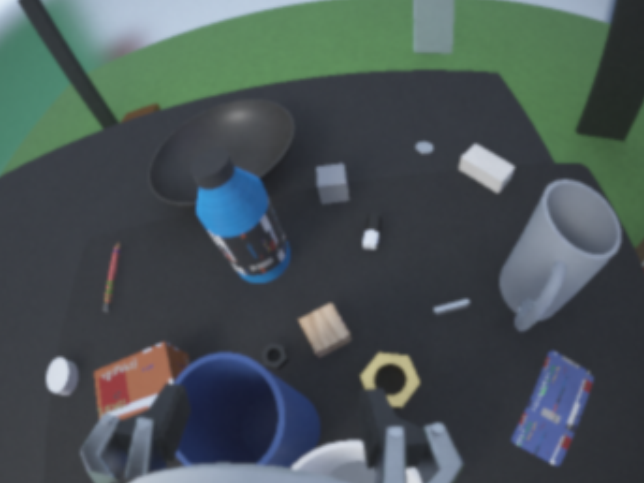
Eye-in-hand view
(1) Is the bottle at (240, 216) in excess of 400 mm from the lens?
Solution: no
(2) How far is the block at (324, 330) from me, looking through this camera? No need to be exact.
Solution: 260 mm
(3) Depth-wise, the plug at (373, 231) or the point at (397, 145): which comes first?
Solution: the plug at (373, 231)
(4) Need depth of the mug at (244, 416) from the camera. No need to be exact.
Solution: 240 mm
